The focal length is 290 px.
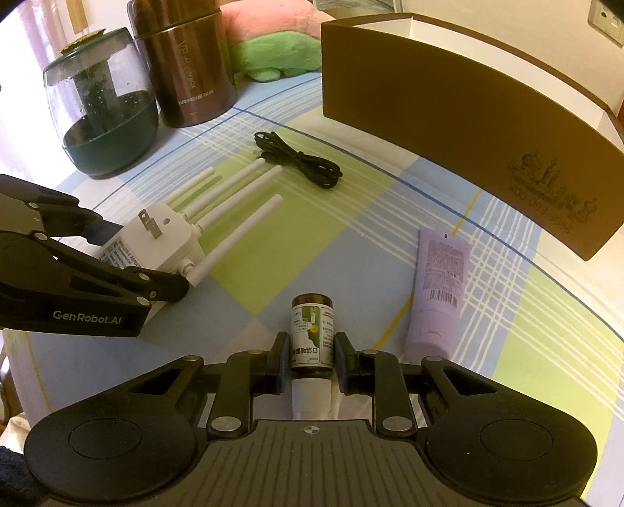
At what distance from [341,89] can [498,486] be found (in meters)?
0.327

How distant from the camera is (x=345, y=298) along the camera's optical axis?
189 millimetres

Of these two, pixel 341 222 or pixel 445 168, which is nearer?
pixel 341 222

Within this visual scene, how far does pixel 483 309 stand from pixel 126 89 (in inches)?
14.92

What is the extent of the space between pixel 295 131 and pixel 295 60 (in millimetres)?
162

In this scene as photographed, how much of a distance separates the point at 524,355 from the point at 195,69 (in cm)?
41.9

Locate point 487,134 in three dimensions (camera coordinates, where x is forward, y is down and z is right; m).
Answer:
(0.199, -0.117, 0.154)

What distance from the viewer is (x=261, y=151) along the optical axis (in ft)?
0.906

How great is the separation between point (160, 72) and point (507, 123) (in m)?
0.363

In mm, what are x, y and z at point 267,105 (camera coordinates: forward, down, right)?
(335, -216, -56)

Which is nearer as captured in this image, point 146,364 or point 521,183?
point 146,364

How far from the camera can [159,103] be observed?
292mm

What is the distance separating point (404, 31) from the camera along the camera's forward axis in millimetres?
323

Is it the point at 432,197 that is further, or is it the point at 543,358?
the point at 432,197

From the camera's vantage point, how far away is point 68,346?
16.5 centimetres

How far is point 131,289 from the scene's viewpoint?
128 mm

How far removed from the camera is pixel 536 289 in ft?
0.611

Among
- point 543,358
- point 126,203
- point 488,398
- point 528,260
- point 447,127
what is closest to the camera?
point 488,398

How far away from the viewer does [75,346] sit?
16.5 cm

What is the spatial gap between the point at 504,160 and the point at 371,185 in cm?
12.9

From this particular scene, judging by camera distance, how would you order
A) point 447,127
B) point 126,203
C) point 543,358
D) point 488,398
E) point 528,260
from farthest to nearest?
1. point 126,203
2. point 447,127
3. point 528,260
4. point 543,358
5. point 488,398

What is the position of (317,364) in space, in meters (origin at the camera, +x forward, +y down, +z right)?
(0.124, 0.042, 0.003)

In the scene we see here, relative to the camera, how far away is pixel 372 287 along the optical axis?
193 millimetres
